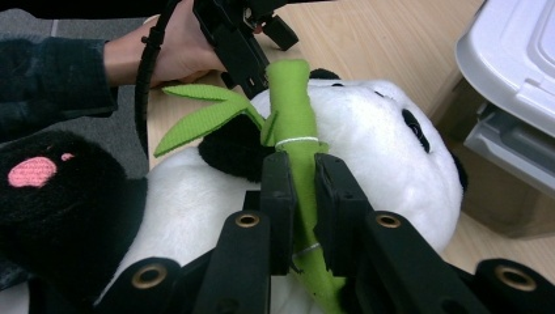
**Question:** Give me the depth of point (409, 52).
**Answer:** around 0.365 meters

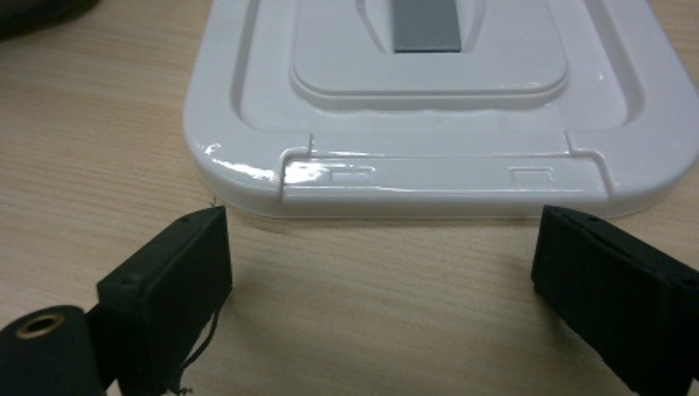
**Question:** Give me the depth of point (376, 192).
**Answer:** around 0.103 meters

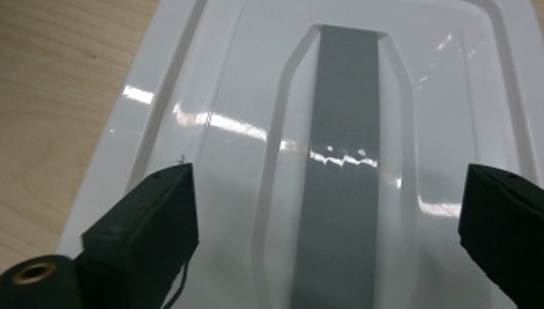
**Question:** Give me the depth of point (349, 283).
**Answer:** around 0.118 meters

